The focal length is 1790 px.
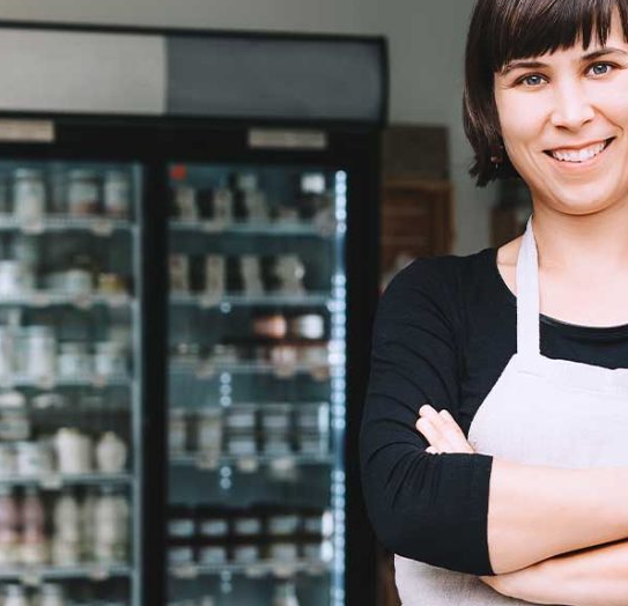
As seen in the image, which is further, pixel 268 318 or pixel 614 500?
pixel 268 318

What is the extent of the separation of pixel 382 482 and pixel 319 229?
4004 millimetres

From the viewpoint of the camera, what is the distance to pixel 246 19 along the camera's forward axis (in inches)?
251

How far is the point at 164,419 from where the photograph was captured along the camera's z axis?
546 cm

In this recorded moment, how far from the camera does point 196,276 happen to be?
5670mm

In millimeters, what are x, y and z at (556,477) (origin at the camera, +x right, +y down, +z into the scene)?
(212, 152, 1569)

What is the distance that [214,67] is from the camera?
541 cm

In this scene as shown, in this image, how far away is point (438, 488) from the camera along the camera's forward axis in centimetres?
159

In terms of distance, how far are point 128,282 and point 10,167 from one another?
522 millimetres

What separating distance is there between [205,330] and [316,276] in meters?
0.41

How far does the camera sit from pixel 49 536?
568cm

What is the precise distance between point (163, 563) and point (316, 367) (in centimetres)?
77

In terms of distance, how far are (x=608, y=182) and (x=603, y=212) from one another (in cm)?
5

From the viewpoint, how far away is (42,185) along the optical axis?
556 centimetres

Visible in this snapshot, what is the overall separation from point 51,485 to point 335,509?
899 millimetres

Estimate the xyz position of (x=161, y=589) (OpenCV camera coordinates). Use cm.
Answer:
(-47, 88, 552)

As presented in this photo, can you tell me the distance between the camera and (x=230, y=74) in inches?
213

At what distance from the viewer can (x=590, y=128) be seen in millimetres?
1658

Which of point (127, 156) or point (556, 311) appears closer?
point (556, 311)

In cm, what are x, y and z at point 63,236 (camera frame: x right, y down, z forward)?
(-80, -21, 569)

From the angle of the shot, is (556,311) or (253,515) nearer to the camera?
(556,311)
